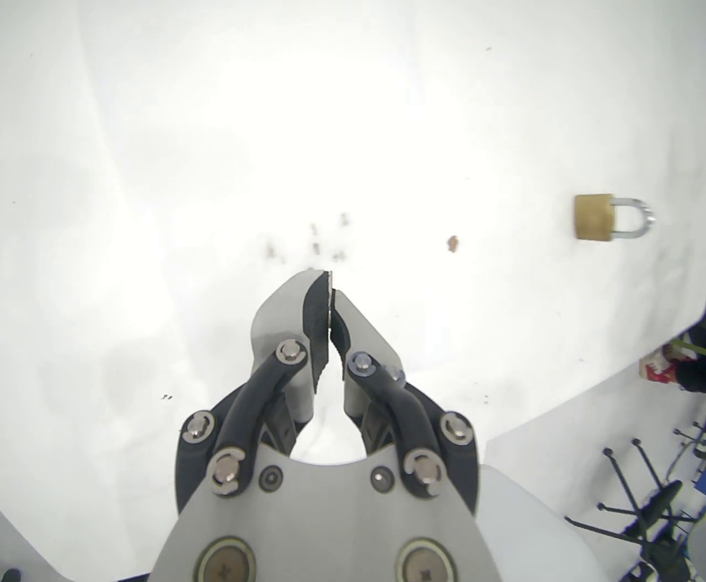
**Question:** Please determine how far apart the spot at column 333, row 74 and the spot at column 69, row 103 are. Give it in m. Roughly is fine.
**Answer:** around 0.15 metres

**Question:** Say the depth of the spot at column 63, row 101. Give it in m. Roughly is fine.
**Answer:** around 0.13 metres

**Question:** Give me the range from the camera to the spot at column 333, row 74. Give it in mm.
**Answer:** around 163 millimetres

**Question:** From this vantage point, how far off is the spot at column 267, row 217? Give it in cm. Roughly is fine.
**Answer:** around 17 centimetres

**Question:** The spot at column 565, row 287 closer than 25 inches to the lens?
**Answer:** yep

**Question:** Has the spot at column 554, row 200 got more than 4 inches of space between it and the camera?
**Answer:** yep

